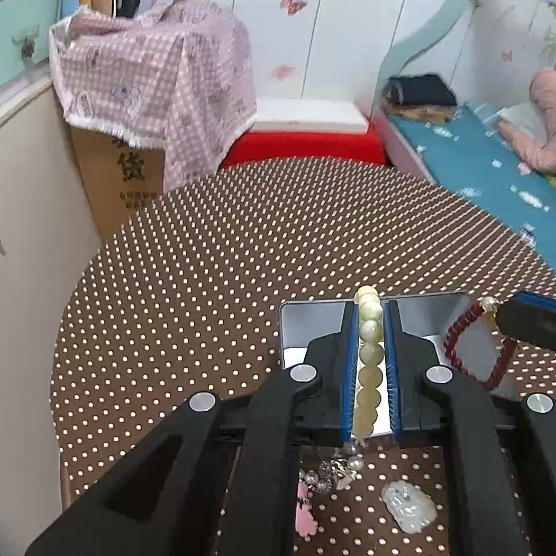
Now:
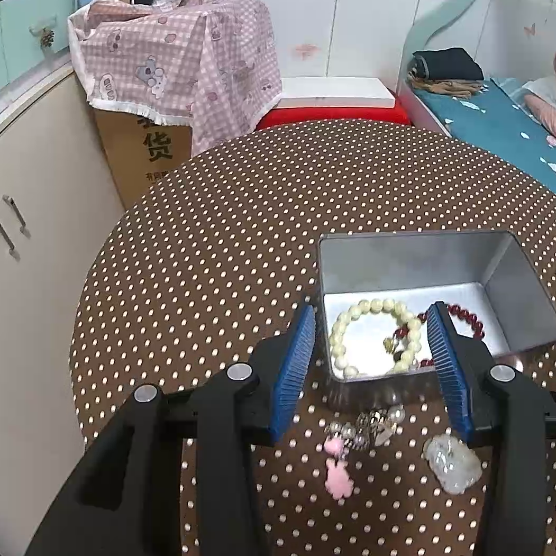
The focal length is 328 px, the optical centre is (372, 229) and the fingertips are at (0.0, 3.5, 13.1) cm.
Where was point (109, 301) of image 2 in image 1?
[85, 344]
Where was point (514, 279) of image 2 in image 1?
[470, 337]
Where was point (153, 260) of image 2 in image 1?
[125, 305]
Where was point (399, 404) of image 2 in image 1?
[358, 454]
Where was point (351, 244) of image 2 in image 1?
[310, 309]
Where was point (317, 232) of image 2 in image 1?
[281, 283]
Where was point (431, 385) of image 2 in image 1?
[389, 438]
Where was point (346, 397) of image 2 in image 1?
[308, 447]
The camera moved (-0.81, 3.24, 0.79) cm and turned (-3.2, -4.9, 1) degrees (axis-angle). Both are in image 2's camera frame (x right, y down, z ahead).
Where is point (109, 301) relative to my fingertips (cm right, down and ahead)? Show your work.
Same point in image 1: (85, 344)
Lens distortion: too large to triangulate
Depth by eye: about 20.9 cm
Right of the camera: about -22.7 cm
Down from the camera: about 6.2 cm
Offset = (right, down, depth) - fingertips = (-22.7, 6.2, 20.9) - (0.0, 3.5, 13.1) = (-22.7, 2.7, 7.8) cm
Between the fingers? no
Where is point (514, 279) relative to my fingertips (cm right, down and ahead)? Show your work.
Same point in image 1: (470, 337)
Lens distortion: too large to triangulate
Depth by eye: about 23.0 cm
Right of the camera: about 10.7 cm
Down from the camera: about 3.8 cm
Offset = (right, down, depth) - fingertips = (10.7, 3.8, 23.0) - (0.0, 3.5, 13.1) = (10.7, 0.3, 9.9) cm
Between the fingers? no
